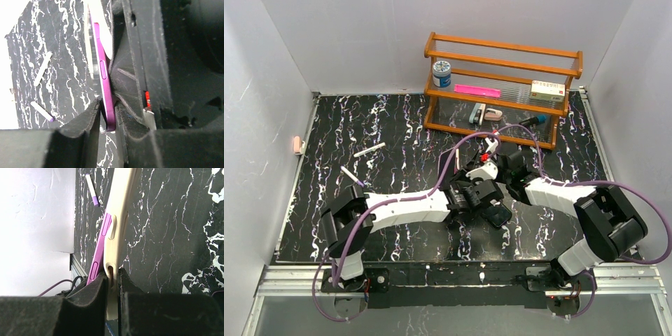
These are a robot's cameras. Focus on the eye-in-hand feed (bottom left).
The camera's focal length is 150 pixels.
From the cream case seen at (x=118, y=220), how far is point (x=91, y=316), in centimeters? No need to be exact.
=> 8 cm.
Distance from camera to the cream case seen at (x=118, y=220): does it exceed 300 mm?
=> No.
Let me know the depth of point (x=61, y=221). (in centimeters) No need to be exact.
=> 68 cm.
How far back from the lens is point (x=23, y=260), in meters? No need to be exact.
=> 0.67 m.
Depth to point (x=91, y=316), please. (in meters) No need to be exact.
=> 0.05 m.
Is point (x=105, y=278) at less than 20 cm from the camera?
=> Yes.
